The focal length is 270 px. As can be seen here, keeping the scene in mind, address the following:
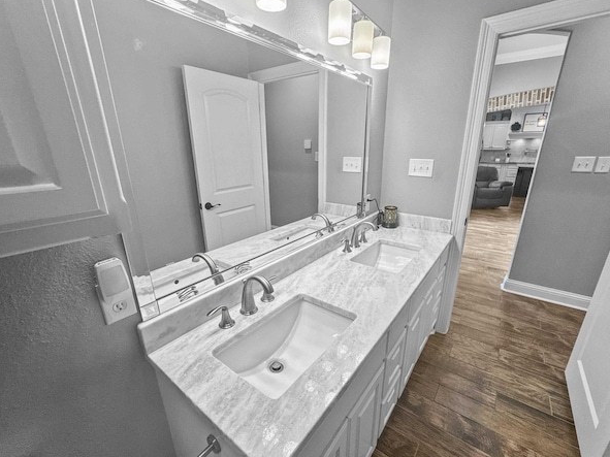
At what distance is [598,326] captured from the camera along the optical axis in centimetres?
134

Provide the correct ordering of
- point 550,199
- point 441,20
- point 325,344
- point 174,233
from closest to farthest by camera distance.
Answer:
point 174,233, point 325,344, point 441,20, point 550,199

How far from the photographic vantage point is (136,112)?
0.76 meters

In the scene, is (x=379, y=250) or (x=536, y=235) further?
(x=536, y=235)

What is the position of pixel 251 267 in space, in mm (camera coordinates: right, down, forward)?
(-221, 164, 1134)

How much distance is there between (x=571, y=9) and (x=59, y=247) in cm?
232

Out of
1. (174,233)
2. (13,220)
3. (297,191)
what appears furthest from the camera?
(297,191)

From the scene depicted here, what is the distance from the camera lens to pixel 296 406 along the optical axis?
2.13 feet

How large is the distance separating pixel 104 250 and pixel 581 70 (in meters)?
3.22

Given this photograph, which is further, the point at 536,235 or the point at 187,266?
the point at 536,235

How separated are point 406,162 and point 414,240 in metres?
0.59

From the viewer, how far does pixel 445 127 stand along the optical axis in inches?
69.8

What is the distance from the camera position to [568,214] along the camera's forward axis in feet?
7.49

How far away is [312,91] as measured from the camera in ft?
4.44

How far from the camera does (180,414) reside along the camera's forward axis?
0.81 metres

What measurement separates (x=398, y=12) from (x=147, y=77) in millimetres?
1728

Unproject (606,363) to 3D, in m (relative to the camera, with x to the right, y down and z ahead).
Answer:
(1.38, 0.62, 1.19)

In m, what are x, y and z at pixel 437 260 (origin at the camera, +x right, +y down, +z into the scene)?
(0.75, 0.18, 1.52)

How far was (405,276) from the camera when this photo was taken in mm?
1269

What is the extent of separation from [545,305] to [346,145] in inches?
95.7

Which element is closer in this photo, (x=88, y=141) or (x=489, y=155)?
(x=88, y=141)

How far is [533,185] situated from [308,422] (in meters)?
2.82

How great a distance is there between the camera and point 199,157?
0.94 m
